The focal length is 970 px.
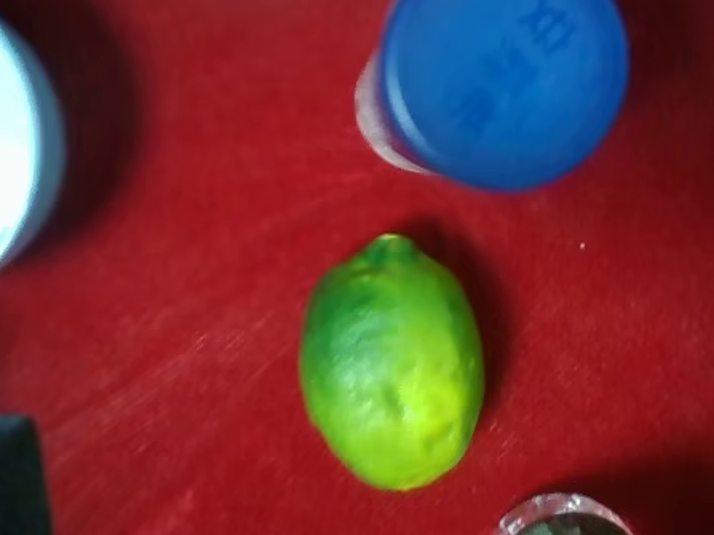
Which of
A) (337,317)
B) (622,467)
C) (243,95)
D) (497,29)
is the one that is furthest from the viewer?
(622,467)

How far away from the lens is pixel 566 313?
36.5 cm

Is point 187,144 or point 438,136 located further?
point 187,144

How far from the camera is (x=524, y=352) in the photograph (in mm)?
366

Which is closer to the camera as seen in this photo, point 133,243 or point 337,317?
point 337,317

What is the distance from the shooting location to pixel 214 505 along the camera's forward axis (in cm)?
37.0

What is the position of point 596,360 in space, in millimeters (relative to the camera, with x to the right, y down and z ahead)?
(92, 35, 368)

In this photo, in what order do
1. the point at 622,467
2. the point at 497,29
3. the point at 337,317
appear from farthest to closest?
1. the point at 622,467
2. the point at 337,317
3. the point at 497,29

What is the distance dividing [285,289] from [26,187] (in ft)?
0.33

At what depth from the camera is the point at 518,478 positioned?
37.3 cm

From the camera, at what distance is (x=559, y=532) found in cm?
33.9

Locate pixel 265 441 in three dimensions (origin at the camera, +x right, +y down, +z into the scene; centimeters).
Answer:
(-3.4, 6.5, 36.8)

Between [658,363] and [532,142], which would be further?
[658,363]

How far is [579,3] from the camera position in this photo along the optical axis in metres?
0.18

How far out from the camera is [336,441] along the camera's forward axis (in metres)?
0.32

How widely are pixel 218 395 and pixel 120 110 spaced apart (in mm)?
109

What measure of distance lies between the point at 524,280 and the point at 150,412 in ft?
0.48

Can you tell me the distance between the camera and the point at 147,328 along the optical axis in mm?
360

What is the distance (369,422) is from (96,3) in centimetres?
17.4

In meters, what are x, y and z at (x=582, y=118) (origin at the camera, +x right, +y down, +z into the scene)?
(0.043, -0.029, 0.183)

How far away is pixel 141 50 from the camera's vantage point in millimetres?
347

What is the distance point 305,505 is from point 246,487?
23 mm

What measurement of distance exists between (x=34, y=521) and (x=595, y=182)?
27.6 centimetres
